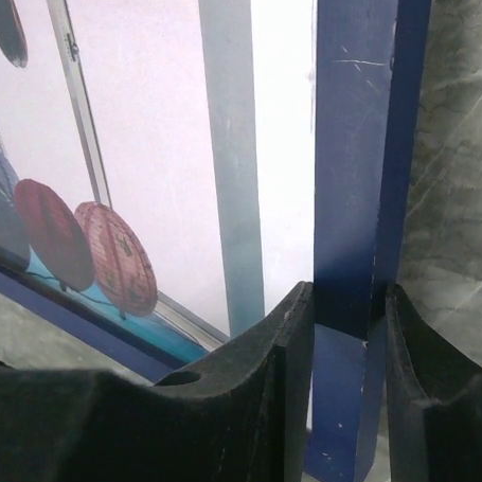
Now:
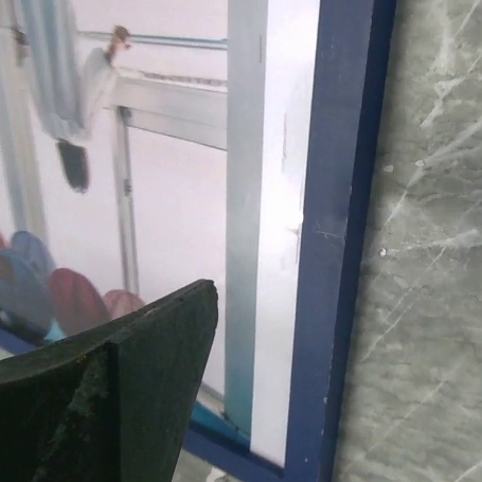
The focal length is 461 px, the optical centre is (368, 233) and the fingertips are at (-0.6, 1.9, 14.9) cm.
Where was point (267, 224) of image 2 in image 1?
[263, 71]
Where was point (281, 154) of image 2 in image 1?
out of view
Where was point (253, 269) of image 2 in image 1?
[250, 146]
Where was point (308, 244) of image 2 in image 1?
[330, 89]
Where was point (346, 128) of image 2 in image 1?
out of view
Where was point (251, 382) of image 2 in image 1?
[260, 292]
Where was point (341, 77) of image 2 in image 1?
out of view
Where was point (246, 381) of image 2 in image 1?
[251, 293]
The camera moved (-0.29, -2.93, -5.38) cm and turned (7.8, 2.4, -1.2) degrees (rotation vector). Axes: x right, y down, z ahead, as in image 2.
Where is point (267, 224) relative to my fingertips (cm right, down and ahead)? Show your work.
In image 1: (263, 71)
Lens distortion: small
Corrected for the turn = (263, 71) rotated by (-7.8, -2.4, 1.2) degrees = (250, 135)
Shift in y = 135 - 224 = -89 px
Pixels from centre = 135 - 233 = -98 px
Depth = (focal length * move down - pixels from centre * move ahead) / shift = (461 * (-2.93) - (-98) * (-5.38)) / (-89) = (-1350.73 - 527.24) / (-89) = -1877.97 / (-89) = 21.1 cm
Right of the camera = (x - centre x) * depth / focal length = (267 - 368) * 21.1 / 461 = -4.6 cm
Down from the camera = (y - centre y) * depth / focal length = (224 - 233) * 21.1 / 461 = -0.4 cm
From the fingertips = (right, down, depth) - fingertips = (-4.6, -0.4, 21.1) - (-0.6, 1.9, 14.9) = (-4.0, -2.3, 6.2) cm
Is that point where the fingertips would close? no
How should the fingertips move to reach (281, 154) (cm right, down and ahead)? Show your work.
In image 1: out of view, so can't triangulate
Depth by eye ~ 19.3 cm
Right of the camera = (x - centre x) * depth / focal length = (281 - 368) * 19.3 / 461 = -3.6 cm
Down from the camera = (y - centre y) * depth / focal length = (154 - 233) * 19.3 / 461 = -3.3 cm
From the fingertips = (right, down, depth) - fingertips = (-3.6, -3.3, 19.3) - (-0.6, 1.9, 14.9) = (-3.0, -5.2, 4.4) cm
Is that point where the fingertips would close? no
